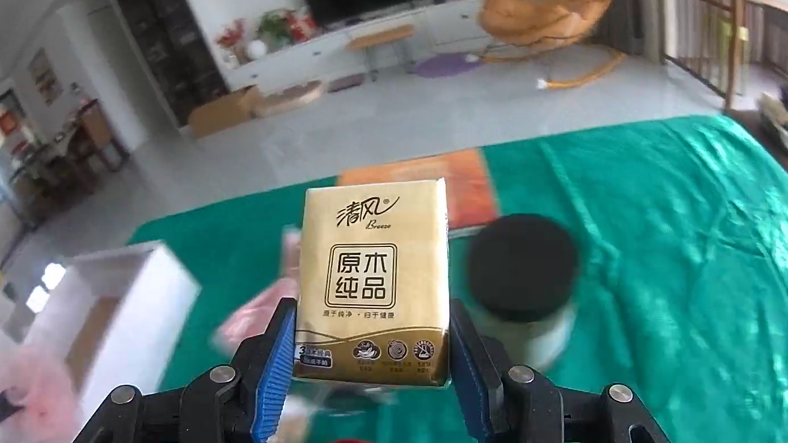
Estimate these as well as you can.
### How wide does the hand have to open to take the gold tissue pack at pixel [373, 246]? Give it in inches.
1.9 in

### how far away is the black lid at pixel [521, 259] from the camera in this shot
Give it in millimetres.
207 mm

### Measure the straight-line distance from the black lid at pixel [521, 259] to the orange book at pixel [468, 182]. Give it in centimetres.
22.9 cm

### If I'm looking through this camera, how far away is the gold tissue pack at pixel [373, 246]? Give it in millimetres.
111 mm

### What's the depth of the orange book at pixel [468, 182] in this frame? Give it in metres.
0.423 m

